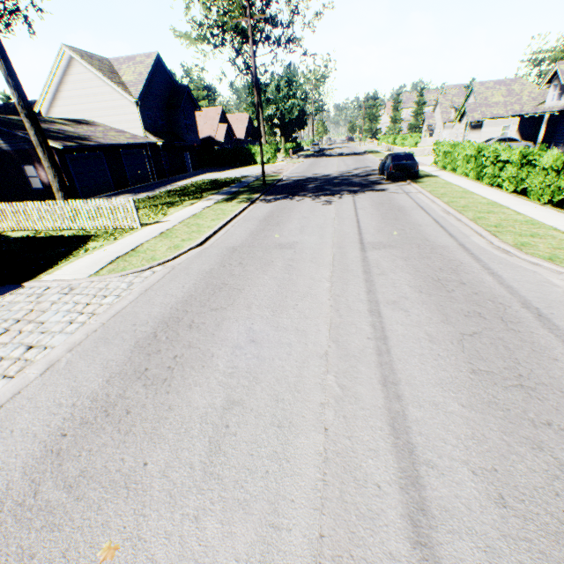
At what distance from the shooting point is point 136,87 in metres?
25.7

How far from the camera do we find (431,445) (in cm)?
300

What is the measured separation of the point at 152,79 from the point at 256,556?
1413 inches

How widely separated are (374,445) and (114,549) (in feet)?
8.43

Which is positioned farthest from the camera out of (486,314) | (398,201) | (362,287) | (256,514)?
(398,201)

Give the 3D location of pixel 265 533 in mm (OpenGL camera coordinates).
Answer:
(-141, -2171, -2434)

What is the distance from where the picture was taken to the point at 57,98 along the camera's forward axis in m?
26.4

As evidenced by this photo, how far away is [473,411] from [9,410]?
5.95 m

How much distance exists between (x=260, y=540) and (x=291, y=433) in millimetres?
1007

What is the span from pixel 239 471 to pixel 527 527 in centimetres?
255

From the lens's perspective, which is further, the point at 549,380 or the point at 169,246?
the point at 169,246

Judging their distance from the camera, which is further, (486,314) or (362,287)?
(362,287)

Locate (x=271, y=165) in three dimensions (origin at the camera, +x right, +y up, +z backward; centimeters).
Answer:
(-127, 1469, -3547)

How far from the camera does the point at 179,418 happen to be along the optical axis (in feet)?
11.5

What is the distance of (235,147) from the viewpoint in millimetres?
38500

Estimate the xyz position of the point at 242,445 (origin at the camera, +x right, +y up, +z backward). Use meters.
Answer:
(-0.44, -1.82, -3.15)

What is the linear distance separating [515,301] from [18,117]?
30371 millimetres

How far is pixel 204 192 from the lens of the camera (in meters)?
19.3

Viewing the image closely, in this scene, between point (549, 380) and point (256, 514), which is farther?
point (549, 380)

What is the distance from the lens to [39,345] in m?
5.04

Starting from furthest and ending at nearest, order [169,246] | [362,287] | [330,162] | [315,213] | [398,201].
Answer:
[330,162], [398,201], [315,213], [169,246], [362,287]

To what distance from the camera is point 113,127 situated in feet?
87.4

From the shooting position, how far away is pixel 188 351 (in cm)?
463
